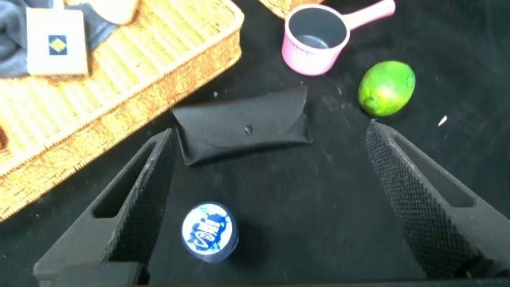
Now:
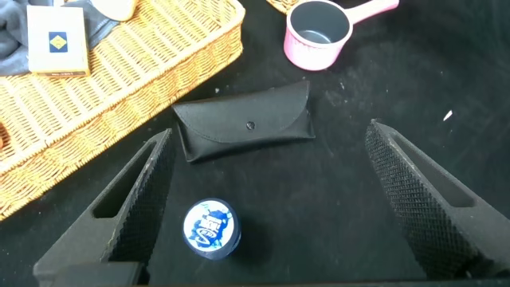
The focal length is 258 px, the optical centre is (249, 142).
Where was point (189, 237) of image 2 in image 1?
[187, 240]
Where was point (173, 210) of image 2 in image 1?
[171, 213]
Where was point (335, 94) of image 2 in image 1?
[333, 99]
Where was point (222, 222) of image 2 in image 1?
[221, 225]
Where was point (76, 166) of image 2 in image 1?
[75, 168]
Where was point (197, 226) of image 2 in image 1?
[195, 229]
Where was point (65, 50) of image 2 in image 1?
[65, 53]
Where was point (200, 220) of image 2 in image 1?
[198, 223]
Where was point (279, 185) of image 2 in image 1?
[276, 188]
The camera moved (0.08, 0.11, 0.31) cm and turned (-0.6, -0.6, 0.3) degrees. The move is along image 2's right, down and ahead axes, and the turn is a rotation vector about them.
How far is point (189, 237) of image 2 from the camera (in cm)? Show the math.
Match in image 1: (187, 240)
Lens distortion: small
Corrected for the turn = (187, 240) rotated by (0.6, 0.6, -0.3) degrees = (191, 237)
Parallax in x = 191 − 189 = 2 px, too small to triangulate
Estimated depth ≈ 20.9 cm
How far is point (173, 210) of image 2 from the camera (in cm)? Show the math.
Match in image 1: (171, 213)
Lens distortion: small
Corrected for the turn = (171, 213) rotated by (0.6, 0.6, -0.3) degrees = (175, 210)
Parallax in x = 175 − 173 = 2 px, too small to triangulate
Estimated depth ≈ 29.1 cm
